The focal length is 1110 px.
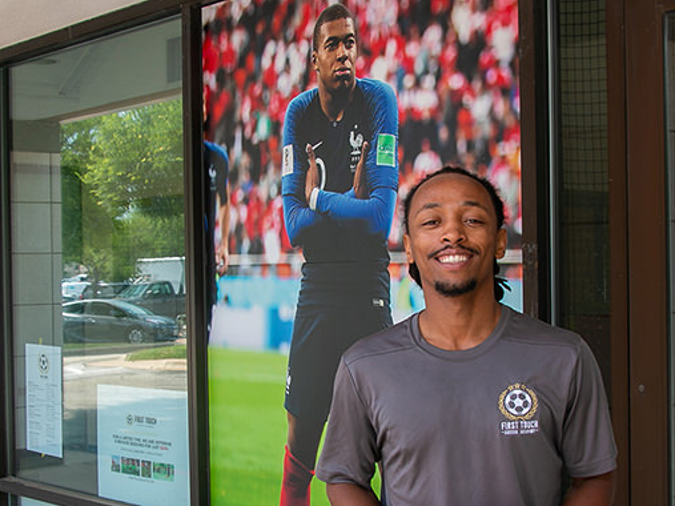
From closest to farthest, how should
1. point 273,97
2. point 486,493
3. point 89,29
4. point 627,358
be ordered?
point 486,493, point 627,358, point 273,97, point 89,29

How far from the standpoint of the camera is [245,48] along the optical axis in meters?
4.48

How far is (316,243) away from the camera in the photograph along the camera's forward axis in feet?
13.6

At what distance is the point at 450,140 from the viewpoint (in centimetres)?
368

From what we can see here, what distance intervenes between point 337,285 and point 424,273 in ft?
5.95

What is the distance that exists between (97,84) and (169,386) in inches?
60.3

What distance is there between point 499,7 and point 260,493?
2078 millimetres

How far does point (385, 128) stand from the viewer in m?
3.90

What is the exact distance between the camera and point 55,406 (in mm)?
5513

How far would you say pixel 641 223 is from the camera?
3.16 m

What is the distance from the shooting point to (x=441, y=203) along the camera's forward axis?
7.41 ft

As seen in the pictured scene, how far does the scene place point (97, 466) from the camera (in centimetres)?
521

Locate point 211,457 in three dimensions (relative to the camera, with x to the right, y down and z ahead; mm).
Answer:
(-526, 850, 4580)

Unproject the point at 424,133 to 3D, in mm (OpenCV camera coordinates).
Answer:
(290, -398, 3760)

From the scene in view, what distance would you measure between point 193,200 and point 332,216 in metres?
0.80

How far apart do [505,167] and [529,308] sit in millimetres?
457

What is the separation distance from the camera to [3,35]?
579cm

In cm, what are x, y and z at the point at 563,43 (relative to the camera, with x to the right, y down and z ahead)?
(68, -63, 341)

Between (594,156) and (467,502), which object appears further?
(594,156)

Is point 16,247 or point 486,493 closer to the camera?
point 486,493

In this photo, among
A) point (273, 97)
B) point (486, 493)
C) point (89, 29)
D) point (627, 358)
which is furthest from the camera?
point (89, 29)

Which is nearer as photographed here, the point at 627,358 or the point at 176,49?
the point at 627,358

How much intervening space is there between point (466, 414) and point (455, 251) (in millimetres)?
330
